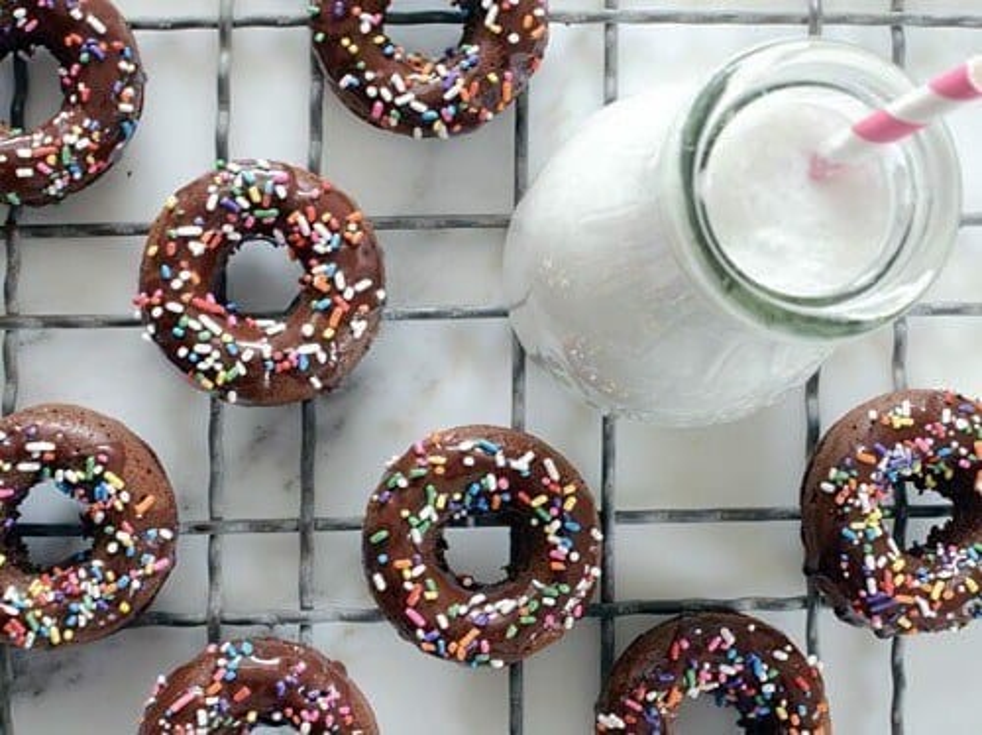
- camera range to the bottle neck @ [782, 209]: 46.3 cm
- the chocolate donut @ [256, 339] breadth: 6.1 cm
- the glass milk bottle @ [725, 236] est. width: 6.5 cm
